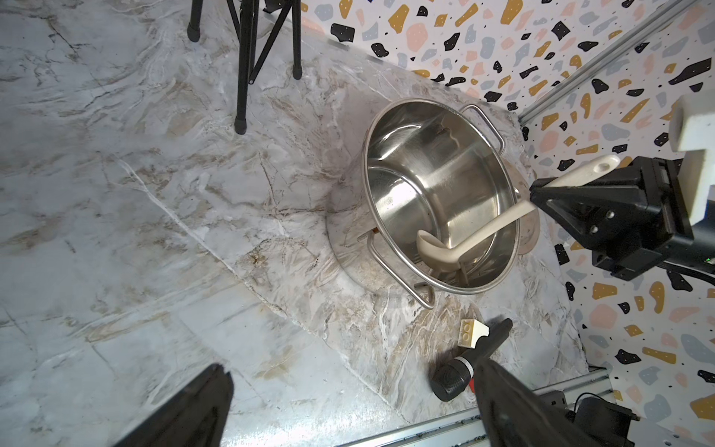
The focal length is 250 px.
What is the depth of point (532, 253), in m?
0.64
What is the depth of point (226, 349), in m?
0.32
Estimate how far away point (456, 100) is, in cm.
69.5
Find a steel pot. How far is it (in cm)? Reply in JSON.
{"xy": [425, 179], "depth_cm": 52.7}
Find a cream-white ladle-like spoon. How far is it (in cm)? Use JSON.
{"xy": [587, 174], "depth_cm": 23.3}
